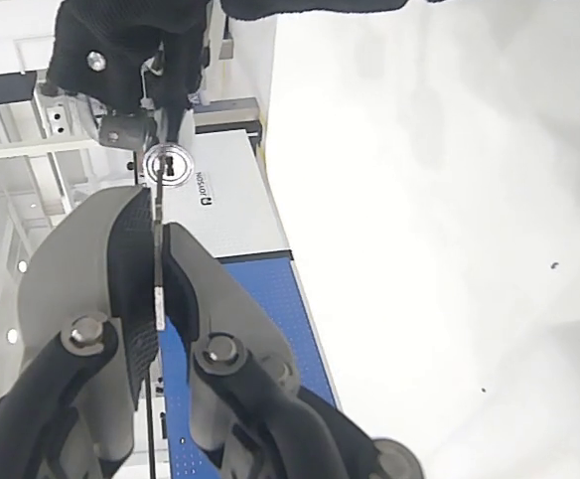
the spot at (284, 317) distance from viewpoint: 119.7in
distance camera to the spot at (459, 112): 11.8in
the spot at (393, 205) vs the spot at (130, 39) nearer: the spot at (130, 39)
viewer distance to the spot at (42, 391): 3.0in
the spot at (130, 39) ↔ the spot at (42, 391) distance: 4.5in
